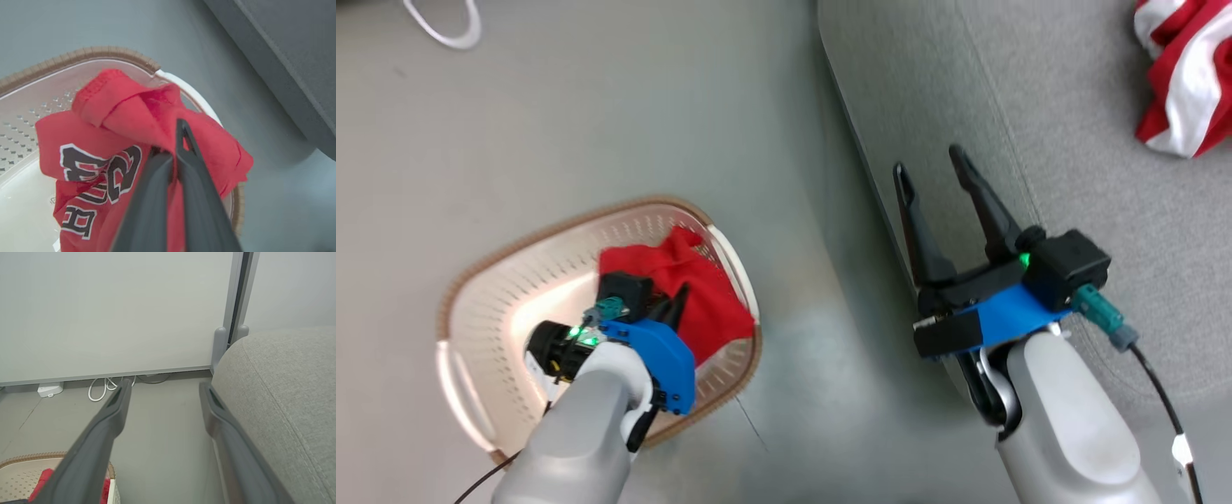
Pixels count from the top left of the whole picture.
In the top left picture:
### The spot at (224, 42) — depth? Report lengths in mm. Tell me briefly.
I'd estimate 436mm.

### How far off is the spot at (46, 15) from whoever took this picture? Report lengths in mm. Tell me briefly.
343mm.

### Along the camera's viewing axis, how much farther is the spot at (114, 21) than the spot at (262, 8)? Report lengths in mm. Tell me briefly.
Around 115mm, I think.

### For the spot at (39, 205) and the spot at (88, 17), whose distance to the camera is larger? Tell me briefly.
Farther: the spot at (88, 17)

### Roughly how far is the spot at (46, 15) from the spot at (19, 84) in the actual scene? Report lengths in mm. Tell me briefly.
Best guess: 252mm.

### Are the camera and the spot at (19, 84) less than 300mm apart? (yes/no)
Yes

